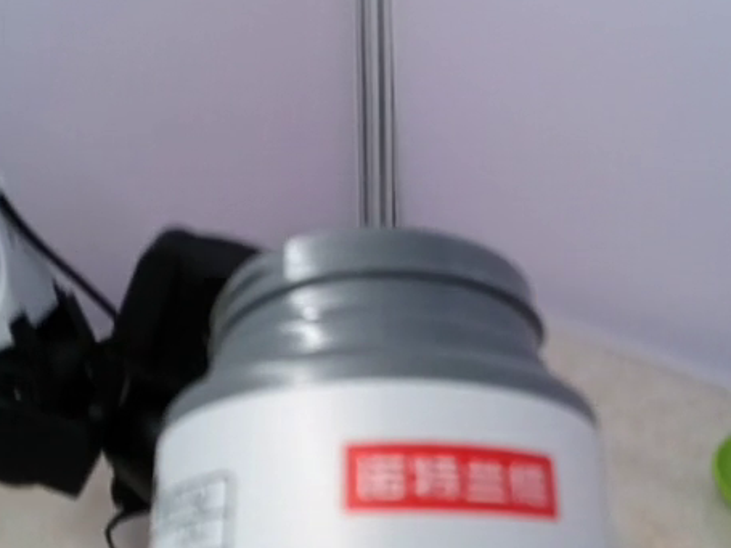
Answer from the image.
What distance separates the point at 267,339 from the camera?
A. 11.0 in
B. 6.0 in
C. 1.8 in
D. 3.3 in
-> D.
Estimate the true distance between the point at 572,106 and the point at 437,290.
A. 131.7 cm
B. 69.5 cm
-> B.
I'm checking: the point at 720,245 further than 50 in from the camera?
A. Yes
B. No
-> B.
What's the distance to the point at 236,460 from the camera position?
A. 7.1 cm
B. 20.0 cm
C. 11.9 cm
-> A.
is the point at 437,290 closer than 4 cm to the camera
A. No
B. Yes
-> A.
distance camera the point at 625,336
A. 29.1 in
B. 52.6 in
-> A.
